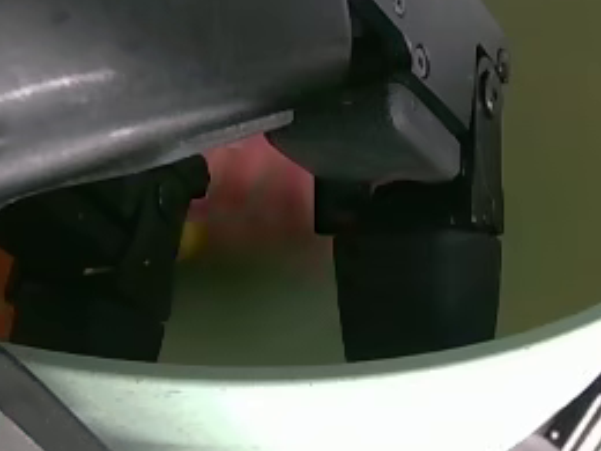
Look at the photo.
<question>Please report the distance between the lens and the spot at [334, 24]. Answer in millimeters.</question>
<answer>roughly 94 millimeters</answer>
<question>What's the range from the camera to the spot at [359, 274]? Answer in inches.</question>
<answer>roughly 5.5 inches</answer>
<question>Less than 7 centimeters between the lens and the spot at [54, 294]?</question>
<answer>no</answer>
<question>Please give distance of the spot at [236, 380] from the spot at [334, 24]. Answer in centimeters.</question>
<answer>roughly 4.0 centimeters</answer>
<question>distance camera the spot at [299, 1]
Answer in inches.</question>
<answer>roughly 3.5 inches</answer>
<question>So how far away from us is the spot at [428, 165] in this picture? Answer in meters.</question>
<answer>roughly 0.124 meters</answer>
